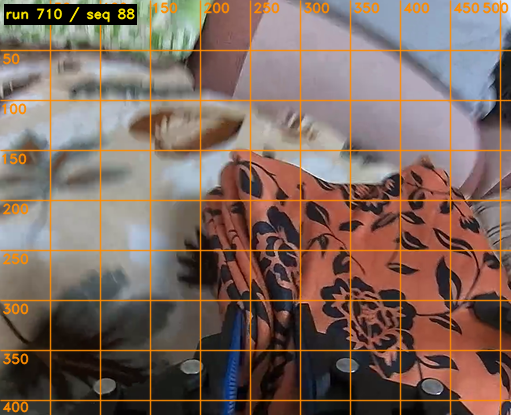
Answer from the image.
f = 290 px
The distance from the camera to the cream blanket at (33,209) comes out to 8 inches.
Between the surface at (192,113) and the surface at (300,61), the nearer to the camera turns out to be the surface at (192,113).
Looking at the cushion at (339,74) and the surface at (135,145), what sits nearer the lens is the surface at (135,145).
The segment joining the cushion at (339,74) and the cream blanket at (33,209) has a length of 21 inches.
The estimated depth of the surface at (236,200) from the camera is 6 inches.
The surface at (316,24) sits 19 inches from the camera.
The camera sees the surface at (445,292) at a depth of 6 inches.
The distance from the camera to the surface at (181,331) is 8 inches.
